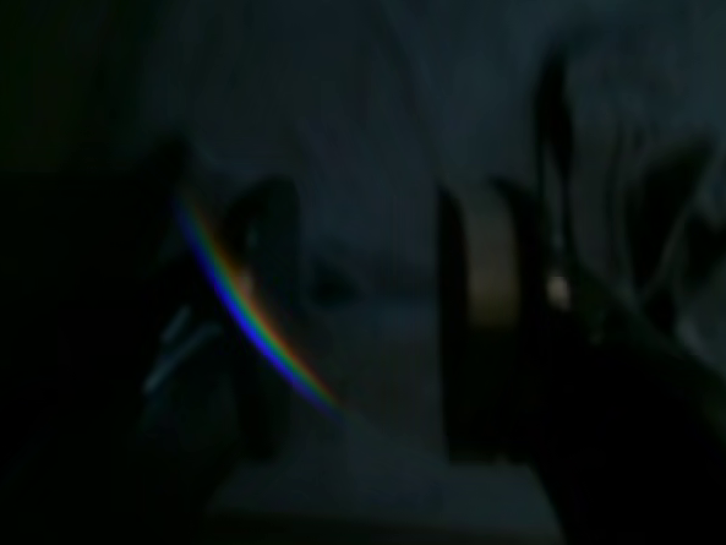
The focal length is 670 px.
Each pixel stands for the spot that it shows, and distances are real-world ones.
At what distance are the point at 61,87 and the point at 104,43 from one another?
13 mm

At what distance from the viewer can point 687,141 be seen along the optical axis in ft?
0.843

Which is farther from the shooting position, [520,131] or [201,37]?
[520,131]

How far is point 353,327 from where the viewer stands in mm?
189

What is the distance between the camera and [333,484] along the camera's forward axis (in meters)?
0.195

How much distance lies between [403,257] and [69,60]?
100 mm

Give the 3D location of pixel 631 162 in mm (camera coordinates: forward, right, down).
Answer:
(241, 99, -41)

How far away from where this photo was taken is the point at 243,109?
6.33 inches

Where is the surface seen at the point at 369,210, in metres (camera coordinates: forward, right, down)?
(0.185, 0.002, -0.017)

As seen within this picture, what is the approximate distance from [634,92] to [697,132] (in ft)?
0.146

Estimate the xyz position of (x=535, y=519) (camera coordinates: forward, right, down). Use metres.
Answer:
(0.226, 0.059, 0.084)

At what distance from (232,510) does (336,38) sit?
0.127 m

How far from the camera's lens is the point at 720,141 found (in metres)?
0.270

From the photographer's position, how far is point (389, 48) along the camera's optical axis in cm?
18.0

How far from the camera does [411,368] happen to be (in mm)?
202

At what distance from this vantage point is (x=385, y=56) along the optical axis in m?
0.179

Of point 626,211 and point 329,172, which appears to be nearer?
point 329,172

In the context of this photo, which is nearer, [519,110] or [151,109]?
[151,109]

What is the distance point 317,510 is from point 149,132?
0.114 meters

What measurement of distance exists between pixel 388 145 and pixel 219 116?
4.9 cm

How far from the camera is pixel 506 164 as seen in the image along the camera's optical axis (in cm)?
20.9
